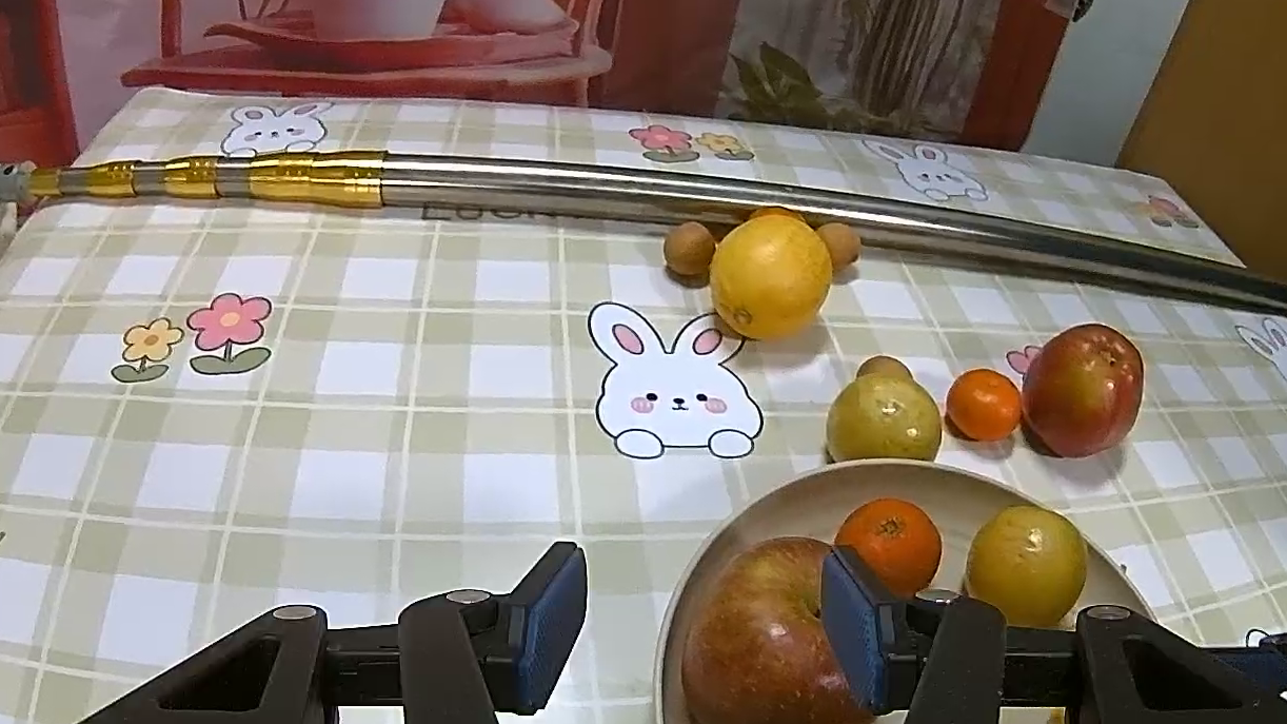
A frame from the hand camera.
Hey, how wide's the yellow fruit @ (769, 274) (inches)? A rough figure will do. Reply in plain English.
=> To fit around the yellow fruit @ (769, 274), the fingers should spread 2 inches.
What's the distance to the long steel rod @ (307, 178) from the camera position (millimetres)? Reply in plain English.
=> The range from the camera to the long steel rod @ (307, 178) is 377 millimetres.
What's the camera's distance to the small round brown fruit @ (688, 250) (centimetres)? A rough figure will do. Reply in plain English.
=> The small round brown fruit @ (688, 250) has a depth from the camera of 39 centimetres.
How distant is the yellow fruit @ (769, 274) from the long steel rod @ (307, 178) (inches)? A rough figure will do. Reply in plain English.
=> Going straight from the long steel rod @ (307, 178) to the yellow fruit @ (769, 274) covers 10 inches.
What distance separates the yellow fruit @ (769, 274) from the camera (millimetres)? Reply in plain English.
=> From where the picture was taken, the yellow fruit @ (769, 274) is about 345 millimetres away.
